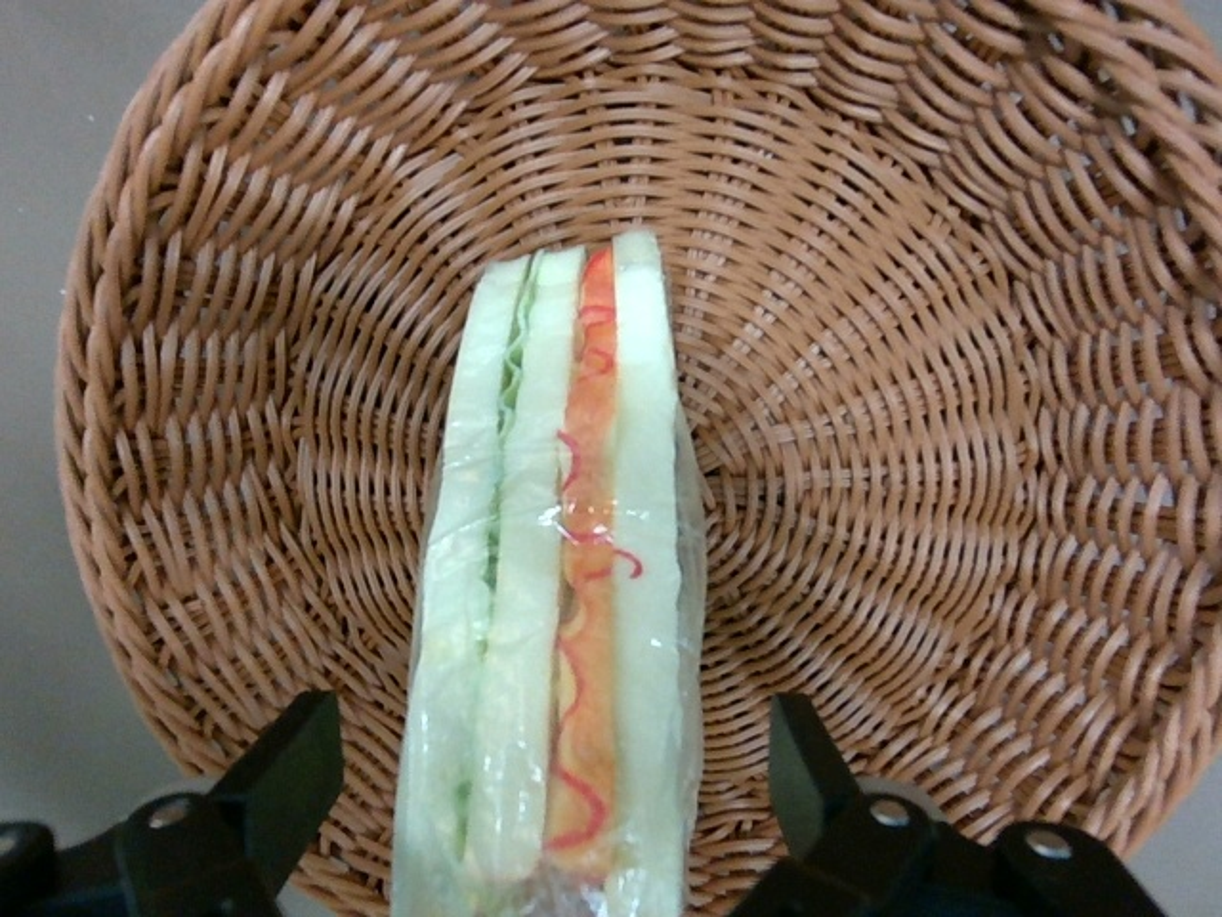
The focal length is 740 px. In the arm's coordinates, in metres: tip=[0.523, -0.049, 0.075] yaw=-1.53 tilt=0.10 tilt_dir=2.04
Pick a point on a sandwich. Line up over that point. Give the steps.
Sandwich: pixel (554, 631)
Going straight down, the gripper lands at: (561, 705)
Error right in the picture ≈ 0.003 m
Error up in the picture ≈ 0.029 m
Picture right, in the arm's axes = (cos(yaw), sin(yaw)) = (cos(-1.53), sin(-1.53)) = (0.041, -0.999)
Picture up, in the arm's axes = (-sin(yaw), cos(yaw)) = (0.999, 0.041)
Move = error right × picture right + error up × picture up = 0.003 × (0.041, -0.999) + 0.029 × (0.999, 0.041) = (0.029, -0.002) m
New position = tip + move = (0.523, -0.049) + (0.029, -0.002) = (0.552, -0.051) m
Length of the move = √(0.029² + (-0.002)²) = 0.029 m
Lined up already (within 0.02 m)? 0.029 ≥ 0.02, so no
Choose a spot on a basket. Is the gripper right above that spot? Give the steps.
Basket: pixel (917, 383)
Going straight down, the gripper lands at: (561, 705)
Error right in the picture ≈ 0.090 m
Error up in the picture ≈ 0.065 m
Picture right, in the arm's axes = (cos(yaw), sin(yaw)) = (cos(-1.53), sin(-1.53)) = (0.041, -0.999)
Picture up, in the arm's axes = (-sin(yaw), cos(yaw)) = (0.999, 0.041)
Move = error right × picture right + error up × picture up = 0.090 × (0.041, -0.999) + 0.065 × (0.999, 0.041) = (0.069, -0.087) m
New position = tip + move = (0.523, -0.049) + (0.069, -0.087) = (0.592, -0.136) m
Length of the move = √(0.069² + (-0.087)²) = 0.111 m
Lined up (within 0.02 m)? 0.111 ≥ 0.02, so no
